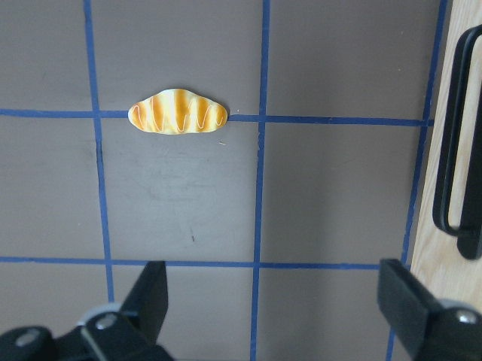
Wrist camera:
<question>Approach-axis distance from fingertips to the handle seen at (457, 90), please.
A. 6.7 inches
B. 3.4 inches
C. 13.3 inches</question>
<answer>A.</answer>
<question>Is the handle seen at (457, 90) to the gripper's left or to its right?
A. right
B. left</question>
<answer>A.</answer>
